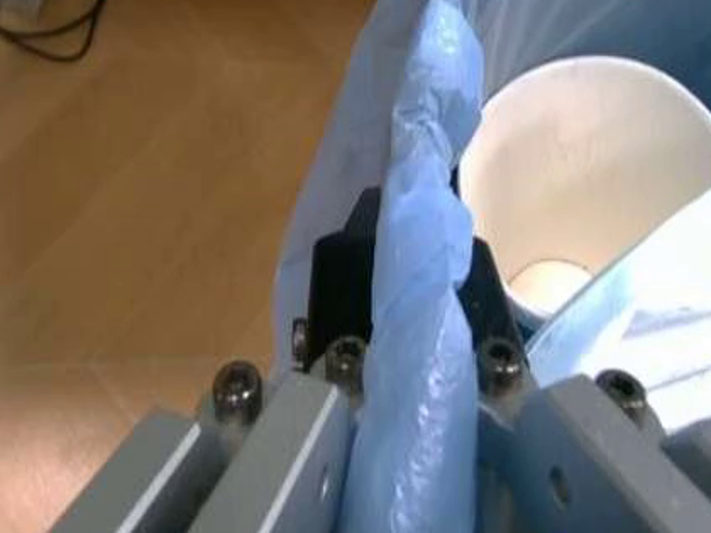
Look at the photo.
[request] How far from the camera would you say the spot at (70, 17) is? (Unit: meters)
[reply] about 0.901 m
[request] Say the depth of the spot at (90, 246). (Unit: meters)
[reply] about 0.828 m
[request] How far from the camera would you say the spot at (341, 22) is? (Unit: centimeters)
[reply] about 103.7 cm
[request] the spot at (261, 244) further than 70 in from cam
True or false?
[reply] false
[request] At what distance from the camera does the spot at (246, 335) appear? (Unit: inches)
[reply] about 33.7 in
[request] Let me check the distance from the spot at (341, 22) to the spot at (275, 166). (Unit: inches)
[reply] about 10.5 in
